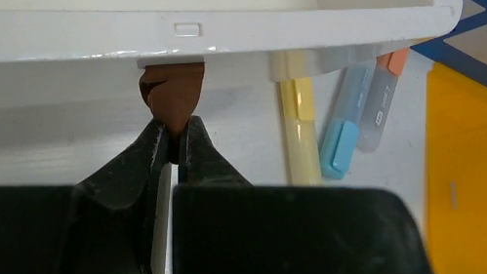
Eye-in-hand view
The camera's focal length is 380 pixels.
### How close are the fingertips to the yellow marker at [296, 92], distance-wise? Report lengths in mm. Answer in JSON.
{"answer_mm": 163}

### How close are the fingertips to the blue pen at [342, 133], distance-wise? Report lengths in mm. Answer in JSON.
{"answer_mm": 190}

